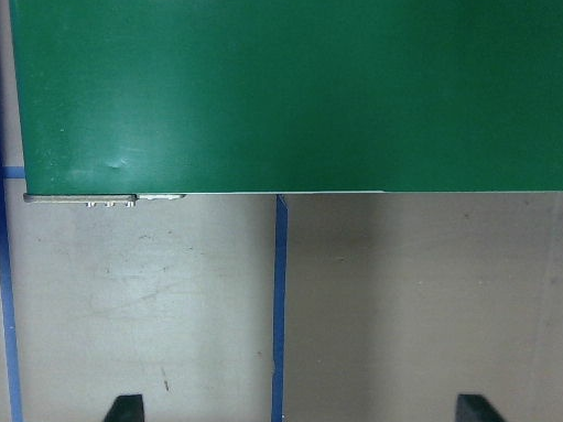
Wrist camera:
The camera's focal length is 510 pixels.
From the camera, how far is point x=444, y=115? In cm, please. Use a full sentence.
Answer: The depth at point x=444, y=115 is 36.3cm.
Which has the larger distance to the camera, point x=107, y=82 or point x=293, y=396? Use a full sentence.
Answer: Of point x=107, y=82 and point x=293, y=396, the camera is farther from point x=293, y=396.
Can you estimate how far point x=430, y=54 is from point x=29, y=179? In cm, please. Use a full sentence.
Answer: distance from point x=29, y=179 to point x=430, y=54 is roughly 29.2cm
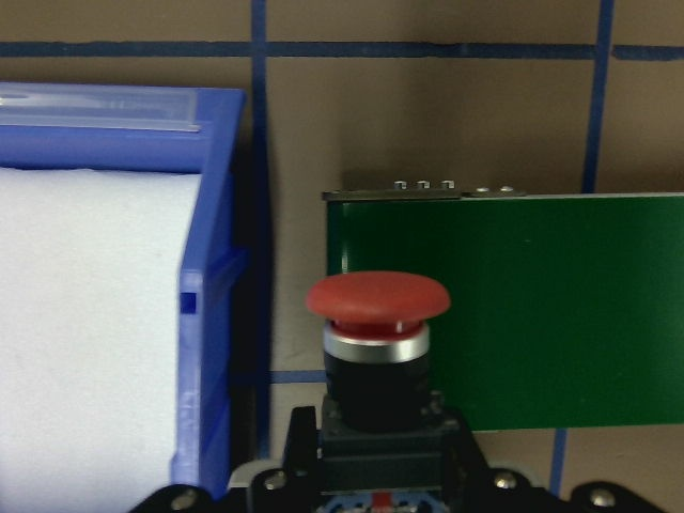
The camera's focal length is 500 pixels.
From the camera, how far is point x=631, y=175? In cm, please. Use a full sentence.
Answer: The depth at point x=631, y=175 is 36.3cm.
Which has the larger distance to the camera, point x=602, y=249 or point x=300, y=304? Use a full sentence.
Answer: Of point x=602, y=249 and point x=300, y=304, the camera is farther from point x=300, y=304.
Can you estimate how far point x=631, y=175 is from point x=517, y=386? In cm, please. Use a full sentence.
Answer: distance from point x=517, y=386 to point x=631, y=175 is roughly 18.0cm
